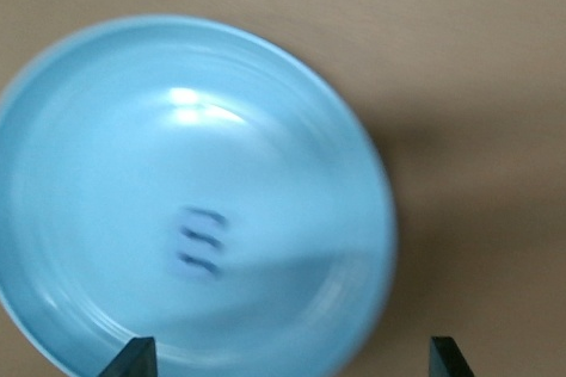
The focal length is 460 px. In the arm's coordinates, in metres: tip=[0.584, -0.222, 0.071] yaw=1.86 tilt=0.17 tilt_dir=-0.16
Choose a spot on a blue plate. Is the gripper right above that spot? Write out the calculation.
Blue plate: pixel (178, 187)
Where the gripper would land: (313, 262)
Error right in the image ≈ -0.066 m
Error up in the image ≈ 0.038 m
Image right, in the arm's axes = (cos(yaw), sin(yaw)) = (cos(1.86), sin(1.86)) = (-0.285, 0.958)
Image up, in the arm's axes = (-sin(yaw), cos(yaw)) = (-0.958, -0.285)
Move = error right × image right + error up × image up = -0.066 × (-0.285, 0.958) + 0.038 × (-0.958, -0.285) = (-0.018, -0.074) m
Goal = tip + move = (0.584, -0.222) + (-0.018, -0.074) = (0.566, -0.296) m
Length of the move = √((-0.018)² + (-0.074)²) = 0.076 m
Lined up (within 0.02 m)? 0.076 ≥ 0.02, so no
